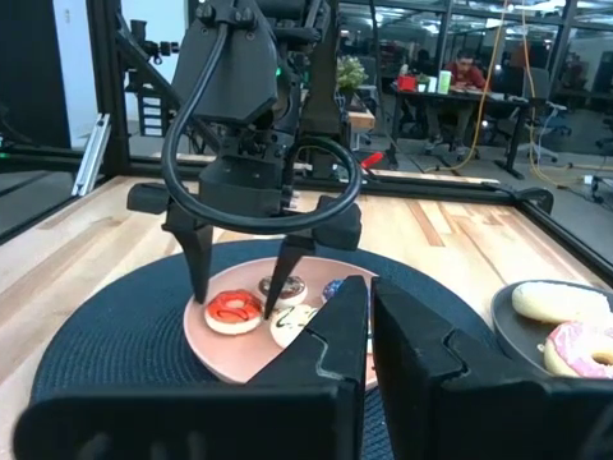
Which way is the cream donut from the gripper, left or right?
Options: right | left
right
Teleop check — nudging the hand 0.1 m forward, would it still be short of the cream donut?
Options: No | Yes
Yes
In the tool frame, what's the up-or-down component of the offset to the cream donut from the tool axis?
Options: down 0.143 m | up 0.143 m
down 0.143 m
